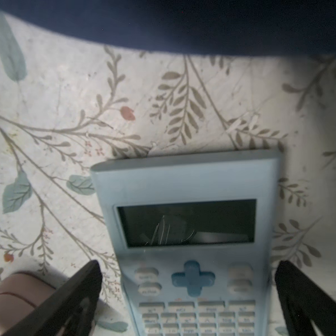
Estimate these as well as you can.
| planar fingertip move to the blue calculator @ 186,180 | 1mm left and 47mm up. |
